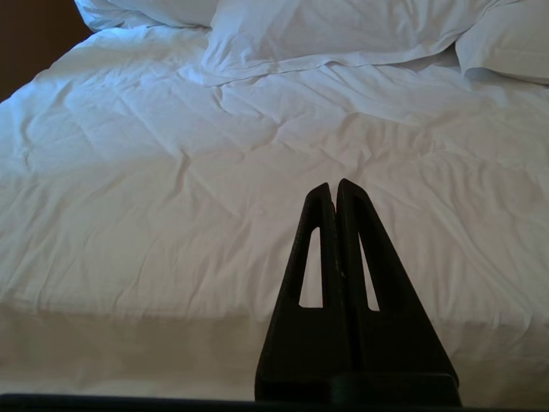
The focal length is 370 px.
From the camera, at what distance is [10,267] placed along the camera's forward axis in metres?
0.545

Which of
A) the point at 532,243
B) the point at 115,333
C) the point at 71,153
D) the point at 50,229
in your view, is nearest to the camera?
the point at 532,243

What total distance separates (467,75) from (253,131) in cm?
53.5

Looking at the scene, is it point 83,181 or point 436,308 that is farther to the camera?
point 83,181

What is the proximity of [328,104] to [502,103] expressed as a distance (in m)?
0.369

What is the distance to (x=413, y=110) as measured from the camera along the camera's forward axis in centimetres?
75.5

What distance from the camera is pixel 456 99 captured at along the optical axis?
0.772 meters

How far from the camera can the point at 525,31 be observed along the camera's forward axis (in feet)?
2.435

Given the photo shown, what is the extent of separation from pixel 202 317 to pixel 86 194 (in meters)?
0.305

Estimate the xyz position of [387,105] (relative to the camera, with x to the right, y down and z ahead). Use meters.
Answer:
(0.244, -0.219, 0.778)

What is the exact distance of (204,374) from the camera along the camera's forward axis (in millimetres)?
548

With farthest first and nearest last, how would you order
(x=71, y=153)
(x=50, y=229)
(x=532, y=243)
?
1. (x=71, y=153)
2. (x=50, y=229)
3. (x=532, y=243)

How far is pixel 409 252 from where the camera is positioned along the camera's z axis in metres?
0.486

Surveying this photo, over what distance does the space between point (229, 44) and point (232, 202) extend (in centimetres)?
52.6

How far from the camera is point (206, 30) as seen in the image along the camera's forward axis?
1.175 meters

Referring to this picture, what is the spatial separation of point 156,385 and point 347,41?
84.2cm

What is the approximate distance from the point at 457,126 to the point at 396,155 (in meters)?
0.166

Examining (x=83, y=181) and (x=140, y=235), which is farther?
(x=83, y=181)

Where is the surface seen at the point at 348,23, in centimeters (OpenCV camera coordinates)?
(18.1, -44.4, 88.4)

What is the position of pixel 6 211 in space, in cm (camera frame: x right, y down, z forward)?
(-42.8, 0.9, 61.2)

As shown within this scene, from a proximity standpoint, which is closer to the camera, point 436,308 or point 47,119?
point 436,308

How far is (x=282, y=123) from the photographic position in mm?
751

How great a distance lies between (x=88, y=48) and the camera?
1120 millimetres
